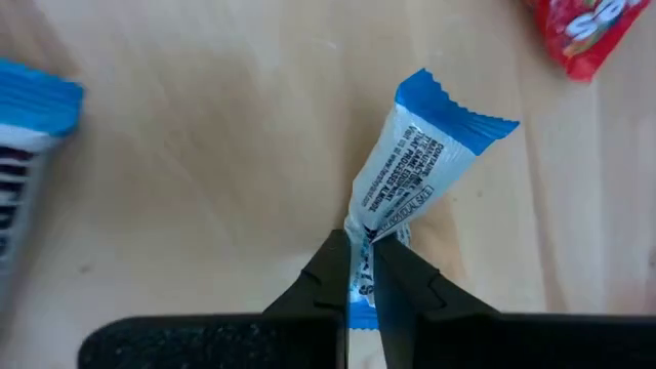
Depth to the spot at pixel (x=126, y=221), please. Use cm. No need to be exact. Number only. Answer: 9
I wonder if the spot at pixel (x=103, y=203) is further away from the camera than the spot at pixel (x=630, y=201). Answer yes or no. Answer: no
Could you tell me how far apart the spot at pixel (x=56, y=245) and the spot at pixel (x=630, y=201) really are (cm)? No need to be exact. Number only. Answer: 26
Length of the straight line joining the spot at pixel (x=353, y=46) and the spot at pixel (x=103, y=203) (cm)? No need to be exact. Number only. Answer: 8
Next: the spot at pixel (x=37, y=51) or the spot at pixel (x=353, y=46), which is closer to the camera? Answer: spot at pixel (x=37, y=51)
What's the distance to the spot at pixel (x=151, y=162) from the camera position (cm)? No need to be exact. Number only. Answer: 8
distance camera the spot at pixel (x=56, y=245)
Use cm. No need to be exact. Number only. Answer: 8
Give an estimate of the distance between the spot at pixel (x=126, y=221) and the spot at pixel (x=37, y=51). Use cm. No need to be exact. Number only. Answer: 4
